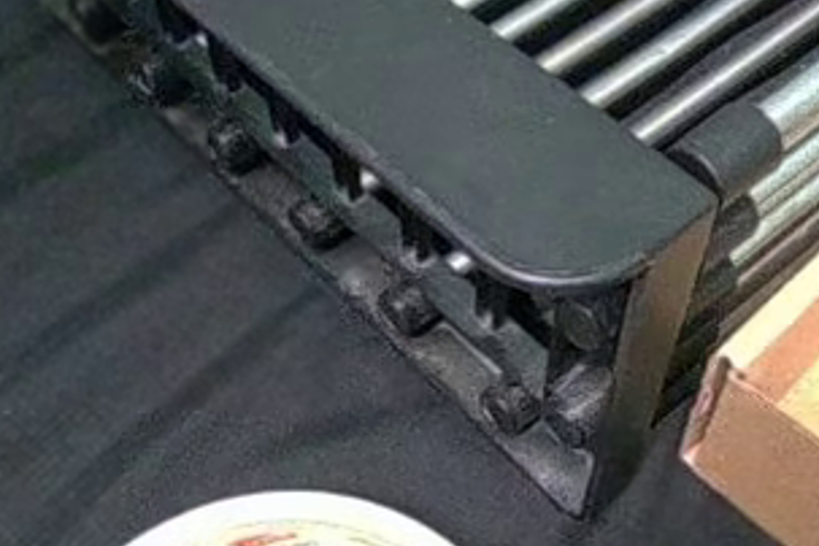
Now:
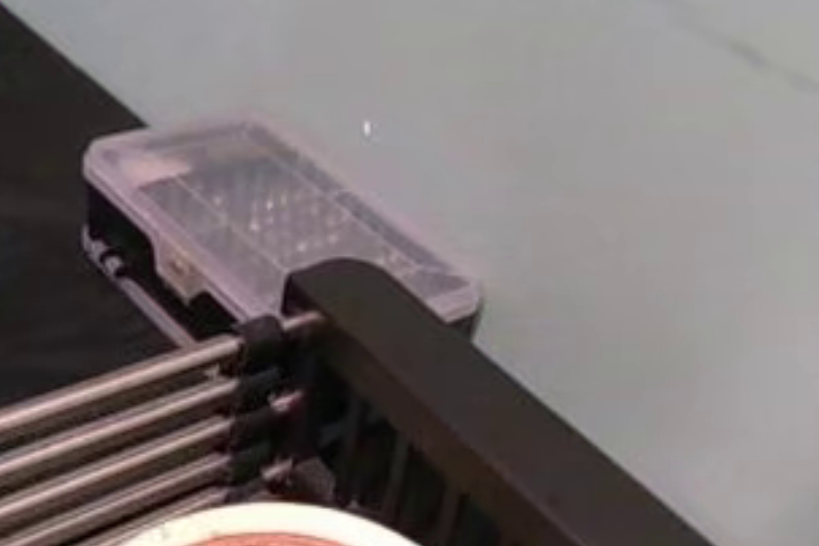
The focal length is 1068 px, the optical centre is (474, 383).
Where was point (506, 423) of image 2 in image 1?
out of view
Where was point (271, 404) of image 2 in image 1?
out of view
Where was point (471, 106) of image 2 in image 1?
out of view
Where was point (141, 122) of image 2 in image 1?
out of view
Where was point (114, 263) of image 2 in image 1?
out of view
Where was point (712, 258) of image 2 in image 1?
out of view
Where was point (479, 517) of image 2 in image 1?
out of view
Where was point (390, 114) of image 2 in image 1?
out of view
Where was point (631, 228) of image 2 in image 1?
out of view
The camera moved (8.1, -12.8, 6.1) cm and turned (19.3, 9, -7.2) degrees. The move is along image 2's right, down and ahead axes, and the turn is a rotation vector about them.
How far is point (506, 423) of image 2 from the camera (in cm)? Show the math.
Same point in image 1: out of view, so can't triangulate
Depth ≈ 29.3 cm
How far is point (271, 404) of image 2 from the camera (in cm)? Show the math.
Same point in image 1: out of view, so can't triangulate
Depth ≈ 34.4 cm
